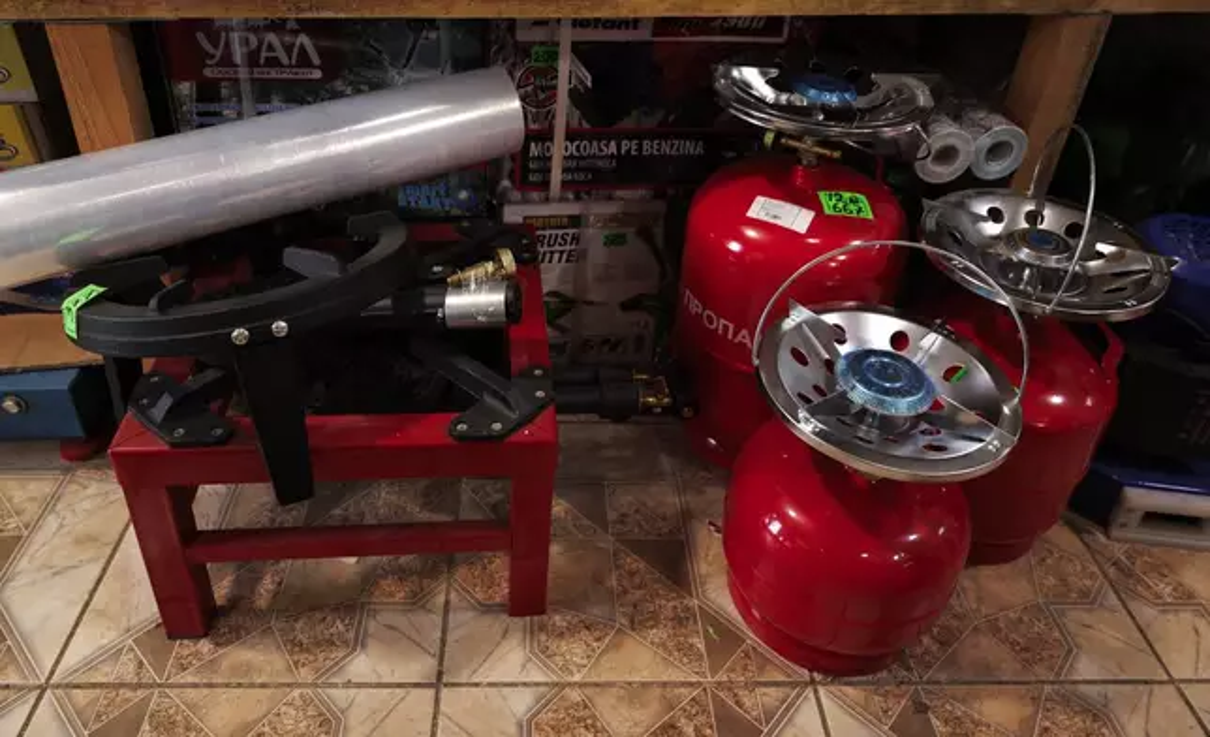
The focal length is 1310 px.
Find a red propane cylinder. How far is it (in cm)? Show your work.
Pixel: (750, 271)
Edges: (686, 429), (833, 162)
Size in the image = √((833 - 686)² + (429 - 162)²) = 305 px
Actual size ≈ 32.6 cm
Depth = focal length · actual size / size in the image = 1310 · 32.6 / 305 = 140.0 cm
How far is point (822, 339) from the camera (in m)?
1.291
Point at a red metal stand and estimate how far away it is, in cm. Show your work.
Pixel: (342, 459)
Edges: (132, 523), (557, 459)
Size in the image = √((557 - 132)² + (523 - 459)²) = 430 px
Actual size ≈ 40.1 cm
Depth = focal length · actual size / size in the image = 1310 · 40.1 / 430 = 122.2 cm
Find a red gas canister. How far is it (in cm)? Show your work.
Pixel: (1068, 369)
Edges: (1023, 553), (1053, 140)
Size in the image = √((1053 - 1023)² + (553 - 140)²) = 414 px
Actual size ≈ 42.7 cm
Depth = focal length · actual size / size in the image = 1310 · 42.7 / 414 = 135.1 cm
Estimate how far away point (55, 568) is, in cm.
137.3
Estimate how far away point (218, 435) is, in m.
1.173
